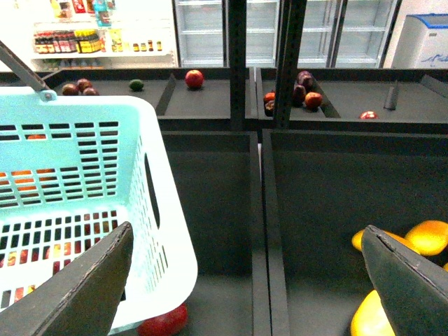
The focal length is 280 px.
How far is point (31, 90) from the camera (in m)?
0.321
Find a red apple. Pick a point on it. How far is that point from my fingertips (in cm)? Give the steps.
Where the fingertips would meet: at (246, 234), depth ≈ 10.0 cm
Red apple: at (194, 78), depth ≈ 137.5 cm
Ahead = object depth - fingertip depth = 137.5 - 10.0 = 127.5 cm
Right of the fingertips ≈ -15.6 cm
Down from the fingertips ≈ -48.0 cm
Distance = sqrt(ahead^2 + right^2 + down^2) = sqrt(127.5^2 + (-15.6)^2 + (-48.0)^2) = 137.1 cm
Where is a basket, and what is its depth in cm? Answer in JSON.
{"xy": [85, 176], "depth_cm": 40.5}
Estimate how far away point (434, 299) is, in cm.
6.9
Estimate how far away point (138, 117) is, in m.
0.365
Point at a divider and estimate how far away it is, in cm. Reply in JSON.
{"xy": [260, 232], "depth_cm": 55.2}
